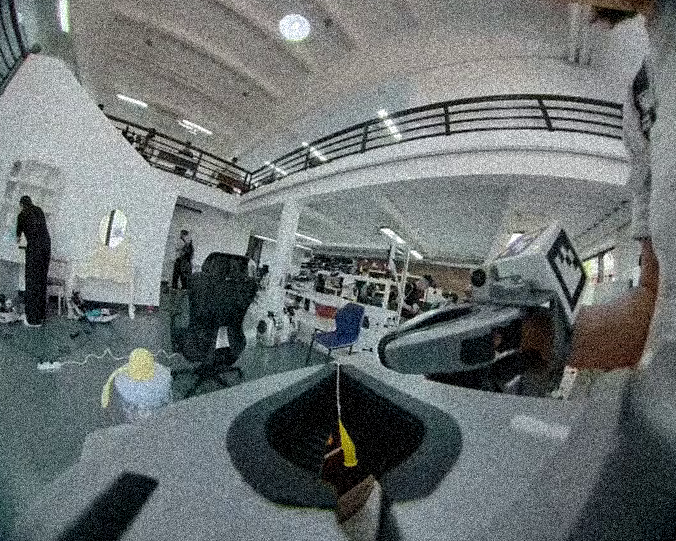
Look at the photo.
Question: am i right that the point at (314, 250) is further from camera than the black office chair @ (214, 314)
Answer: Yes.

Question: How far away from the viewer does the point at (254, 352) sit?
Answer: Approx. 228 centimetres.

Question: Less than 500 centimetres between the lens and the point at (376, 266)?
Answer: Yes.

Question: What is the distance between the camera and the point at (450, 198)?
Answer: Approx. 283 centimetres.

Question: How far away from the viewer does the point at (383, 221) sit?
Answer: Approx. 446 centimetres.

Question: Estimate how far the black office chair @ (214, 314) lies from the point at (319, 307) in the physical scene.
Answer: Approx. 231 centimetres.

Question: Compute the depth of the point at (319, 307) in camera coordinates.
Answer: Approx. 343 centimetres.

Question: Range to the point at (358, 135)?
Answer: Approx. 285 centimetres.

